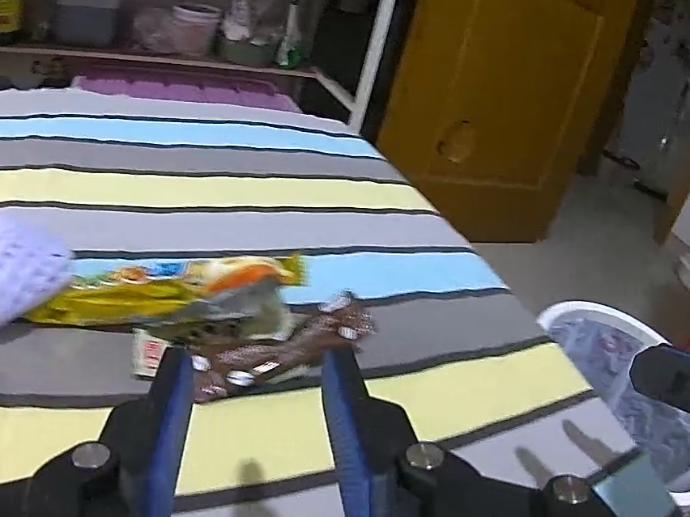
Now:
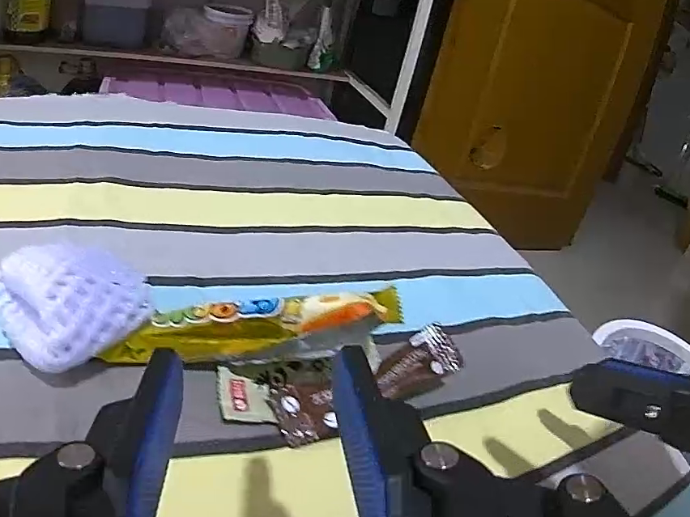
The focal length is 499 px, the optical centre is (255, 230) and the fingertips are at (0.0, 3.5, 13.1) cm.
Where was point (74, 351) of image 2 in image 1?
out of view
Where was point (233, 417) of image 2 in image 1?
[145, 373]
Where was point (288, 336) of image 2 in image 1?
[194, 297]
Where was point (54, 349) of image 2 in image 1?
out of view
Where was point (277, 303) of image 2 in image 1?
[184, 266]
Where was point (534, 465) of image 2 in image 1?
[452, 434]
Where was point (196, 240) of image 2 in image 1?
[131, 219]
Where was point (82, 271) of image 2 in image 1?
[9, 238]
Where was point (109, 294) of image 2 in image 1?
[33, 258]
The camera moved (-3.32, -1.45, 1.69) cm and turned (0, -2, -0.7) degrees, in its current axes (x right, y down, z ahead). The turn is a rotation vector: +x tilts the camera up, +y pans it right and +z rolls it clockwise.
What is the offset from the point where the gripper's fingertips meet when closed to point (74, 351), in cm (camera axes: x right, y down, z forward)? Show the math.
Match in image 1: out of view, so can't triangulate
Depth by eye ~ 17.9 cm
Right of the camera ~ -7.0 cm
Down from the camera ~ 4.6 cm
Offset = (right, down, depth) - fingertips = (-7.0, 4.6, 17.9) - (0.0, 3.5, 13.1) = (-7.0, 1.1, 4.8) cm
Between the fingers? no
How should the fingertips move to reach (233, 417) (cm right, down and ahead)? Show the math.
Match in image 1: (145, 373)
Lens distortion: small
Corrected for the turn = (145, 373) rotated by (0, 2, 0.7) degrees = (161, 371)
Shift in x = 161 - 233 = -72 px
Pixels from centre = 161 - 255 = -94 px
Depth = (focal length * move right - pixels from centre * move ahead) / shift = (499 * (-3.32) - (-94) * 1.69) / (-72) = (-1656.68 - (-158.86)) / (-72) = -1497.82 / (-72) = 20.8 cm
Right of the camera ~ -0.9 cm
Down from the camera ~ 8.2 cm
Offset = (right, down, depth) - fingertips = (-0.9, 8.2, 20.8) - (0.0, 3.5, 13.1) = (-0.9, 4.7, 7.7) cm
Between the fingers? no
